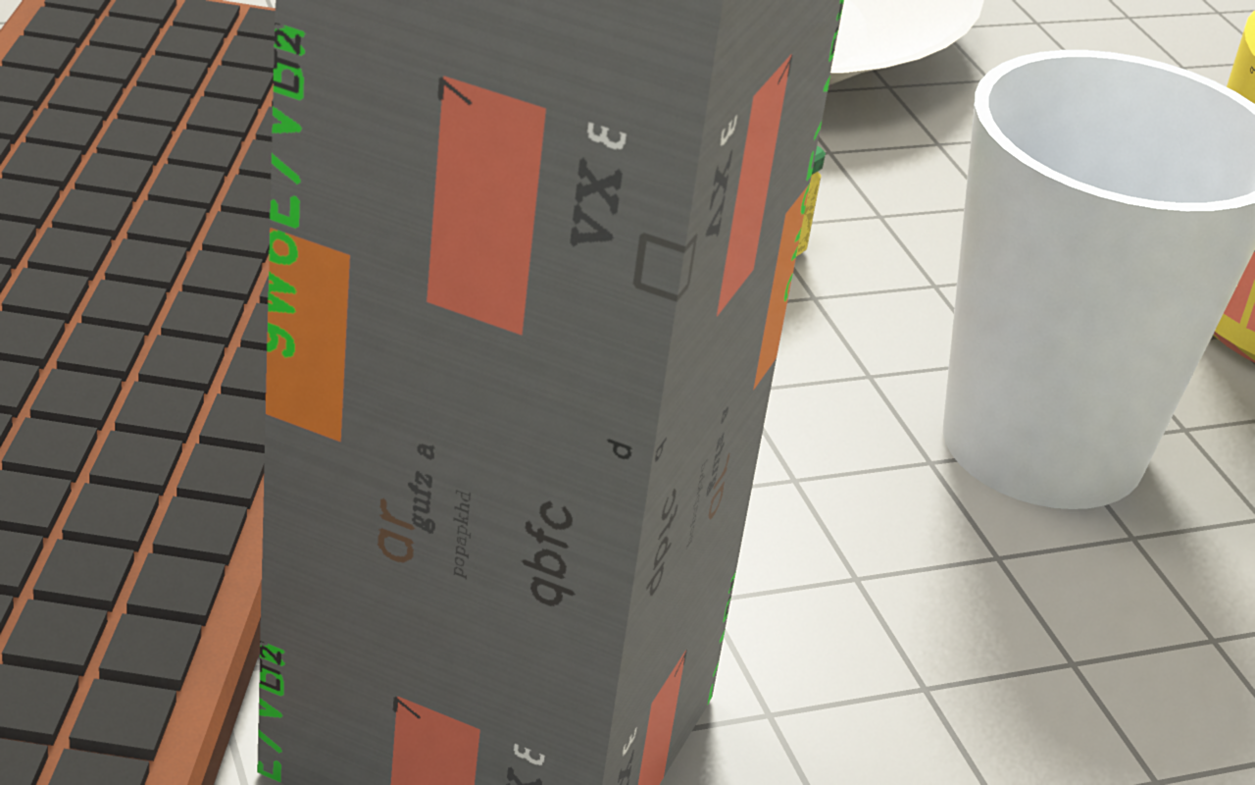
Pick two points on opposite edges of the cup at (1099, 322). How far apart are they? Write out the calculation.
Physical size ≈ 10.9 cm
Edges: (1081, 508), (1126, 55)
Apparent size = √((1126 - 1081)² + (508 - 55)²) = 455 px
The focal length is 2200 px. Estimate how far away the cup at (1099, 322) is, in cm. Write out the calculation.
Depth = focal length · physical size / apparent size = 2200 · 10.9 / 455 = 52.7 cm
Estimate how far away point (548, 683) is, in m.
0.383
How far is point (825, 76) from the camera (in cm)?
37.2
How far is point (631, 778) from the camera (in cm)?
41.2
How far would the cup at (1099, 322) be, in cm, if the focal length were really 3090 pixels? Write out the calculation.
Depth = focal length · physical size / apparent size = 3090 · 10.9 / 455 = 74.0 cm
